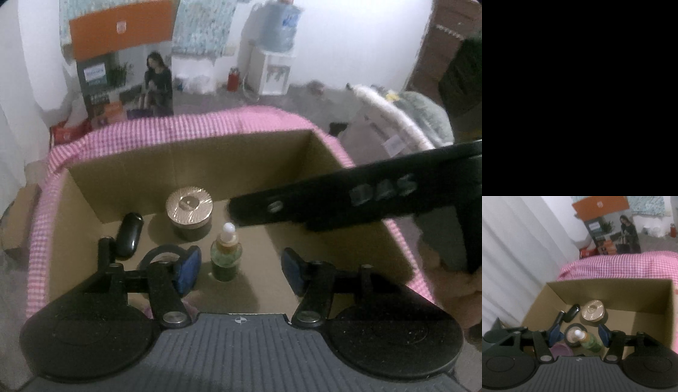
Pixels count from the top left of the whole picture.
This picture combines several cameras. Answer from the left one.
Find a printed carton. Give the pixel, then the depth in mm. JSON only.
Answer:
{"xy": [126, 78], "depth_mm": 794}

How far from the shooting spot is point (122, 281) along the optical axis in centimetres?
8.1

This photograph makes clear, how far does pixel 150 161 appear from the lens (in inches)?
9.20

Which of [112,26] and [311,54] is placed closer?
[112,26]

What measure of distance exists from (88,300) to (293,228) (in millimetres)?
273

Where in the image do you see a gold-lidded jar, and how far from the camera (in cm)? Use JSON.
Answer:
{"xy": [189, 211], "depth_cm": 25.1}

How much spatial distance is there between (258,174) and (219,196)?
0.061 meters

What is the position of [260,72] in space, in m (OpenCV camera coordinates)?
(0.137, -0.893, 1.424)

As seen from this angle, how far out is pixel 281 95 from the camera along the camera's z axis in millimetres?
1614

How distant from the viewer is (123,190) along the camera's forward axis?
0.805 feet

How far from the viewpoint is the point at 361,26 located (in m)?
1.389

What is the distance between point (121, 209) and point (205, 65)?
5.062 ft

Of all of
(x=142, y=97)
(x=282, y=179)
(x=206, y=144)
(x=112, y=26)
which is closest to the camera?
(x=206, y=144)

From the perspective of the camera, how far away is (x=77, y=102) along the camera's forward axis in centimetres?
108.6

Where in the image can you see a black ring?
(155,253)

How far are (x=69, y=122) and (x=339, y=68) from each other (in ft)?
7.169

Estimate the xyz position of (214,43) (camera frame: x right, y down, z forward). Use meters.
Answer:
(-0.189, -1.094, 1.332)

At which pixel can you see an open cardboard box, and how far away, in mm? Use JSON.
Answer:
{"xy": [187, 162], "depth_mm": 253}

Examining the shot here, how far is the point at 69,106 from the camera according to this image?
3.533 feet

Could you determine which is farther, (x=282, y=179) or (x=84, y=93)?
(x=84, y=93)

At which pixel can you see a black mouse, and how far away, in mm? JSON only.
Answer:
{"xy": [130, 235], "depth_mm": 253}

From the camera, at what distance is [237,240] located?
19.3cm

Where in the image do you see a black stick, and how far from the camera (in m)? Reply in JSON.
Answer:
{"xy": [104, 251], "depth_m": 0.228}
